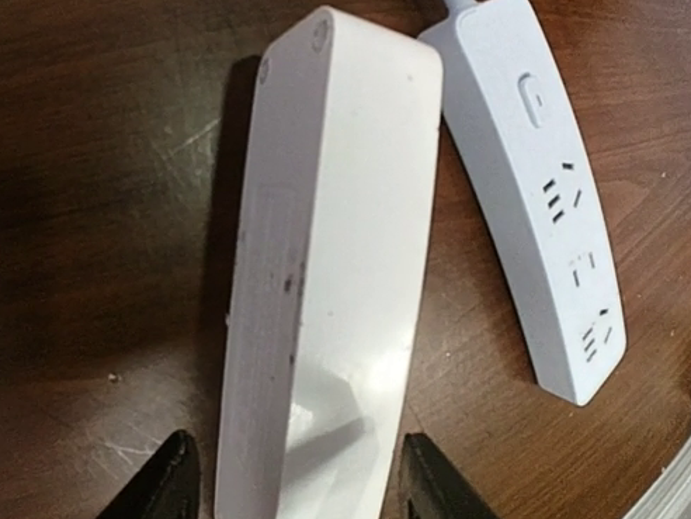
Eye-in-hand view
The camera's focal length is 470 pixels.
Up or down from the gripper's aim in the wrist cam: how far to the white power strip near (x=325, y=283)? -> 3.4cm up
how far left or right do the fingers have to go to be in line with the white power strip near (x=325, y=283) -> 0.5cm to the right
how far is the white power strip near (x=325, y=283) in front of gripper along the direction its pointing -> About 1.7cm
